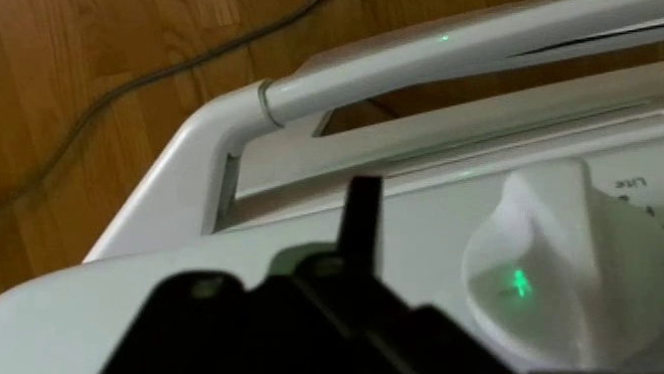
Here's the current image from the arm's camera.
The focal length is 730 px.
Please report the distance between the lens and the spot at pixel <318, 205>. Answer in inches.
10 inches.
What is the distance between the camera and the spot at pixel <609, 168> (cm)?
21 centimeters.
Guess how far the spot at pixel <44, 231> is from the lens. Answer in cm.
119 centimeters.
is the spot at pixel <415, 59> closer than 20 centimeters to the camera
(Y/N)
N.
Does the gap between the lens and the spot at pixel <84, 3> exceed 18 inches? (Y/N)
Y.
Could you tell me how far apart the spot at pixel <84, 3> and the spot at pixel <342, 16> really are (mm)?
369 millimeters.
